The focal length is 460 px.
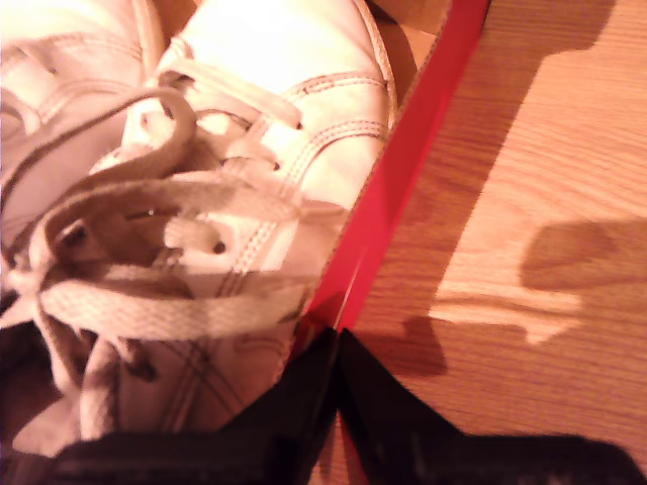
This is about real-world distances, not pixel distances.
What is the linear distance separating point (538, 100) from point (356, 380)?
0.576 feet

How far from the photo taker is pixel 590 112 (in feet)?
0.68

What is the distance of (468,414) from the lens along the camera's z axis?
0.616ft

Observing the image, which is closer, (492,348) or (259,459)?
(259,459)

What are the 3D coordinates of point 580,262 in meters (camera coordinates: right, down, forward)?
(0.104, 0.008, 0.191)

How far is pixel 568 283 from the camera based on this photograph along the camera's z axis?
0.19m

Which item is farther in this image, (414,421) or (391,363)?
(391,363)

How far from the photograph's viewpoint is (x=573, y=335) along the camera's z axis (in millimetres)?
184

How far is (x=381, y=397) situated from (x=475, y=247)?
12.9 cm

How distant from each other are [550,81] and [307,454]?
0.670 feet

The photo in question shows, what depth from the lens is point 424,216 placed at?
0.689 ft

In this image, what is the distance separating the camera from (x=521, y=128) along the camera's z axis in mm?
213

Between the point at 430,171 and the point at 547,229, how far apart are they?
57 mm

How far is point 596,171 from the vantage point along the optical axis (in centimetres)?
19.9

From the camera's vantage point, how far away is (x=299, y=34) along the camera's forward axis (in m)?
0.18

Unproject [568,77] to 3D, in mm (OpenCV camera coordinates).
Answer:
(110, -76, 213)
